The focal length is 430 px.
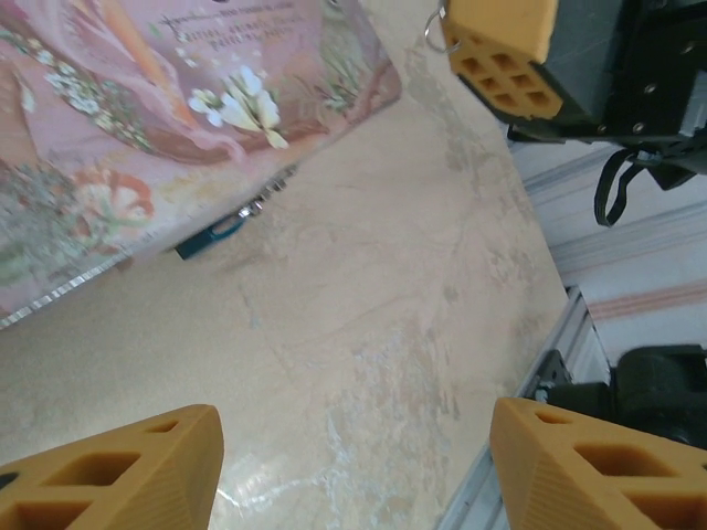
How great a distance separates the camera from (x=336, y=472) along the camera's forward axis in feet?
0.790

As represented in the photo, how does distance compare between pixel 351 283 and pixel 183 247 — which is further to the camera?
pixel 351 283

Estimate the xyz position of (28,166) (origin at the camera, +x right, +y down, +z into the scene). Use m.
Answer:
(-0.072, -0.022, 0.096)

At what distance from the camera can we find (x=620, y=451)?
0.070 meters

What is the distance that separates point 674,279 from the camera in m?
0.612

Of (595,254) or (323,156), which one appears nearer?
(323,156)

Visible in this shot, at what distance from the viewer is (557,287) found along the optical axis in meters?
0.613

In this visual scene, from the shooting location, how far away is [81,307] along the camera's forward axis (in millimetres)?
171

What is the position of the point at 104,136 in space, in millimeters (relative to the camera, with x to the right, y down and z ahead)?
(-64, -33, 111)

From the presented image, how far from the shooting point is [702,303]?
1.974 ft

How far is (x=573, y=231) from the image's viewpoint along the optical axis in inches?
26.30

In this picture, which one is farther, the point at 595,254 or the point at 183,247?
the point at 595,254

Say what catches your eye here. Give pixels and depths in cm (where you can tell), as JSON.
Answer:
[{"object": "small key ring", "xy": [434, 33]}, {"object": "padlock", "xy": [210, 237], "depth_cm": 18.9}]

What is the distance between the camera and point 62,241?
0.096m

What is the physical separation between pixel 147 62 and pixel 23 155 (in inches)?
1.93

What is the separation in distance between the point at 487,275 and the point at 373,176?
0.602ft

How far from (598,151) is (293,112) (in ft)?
1.976

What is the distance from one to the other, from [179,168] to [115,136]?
0.018 metres
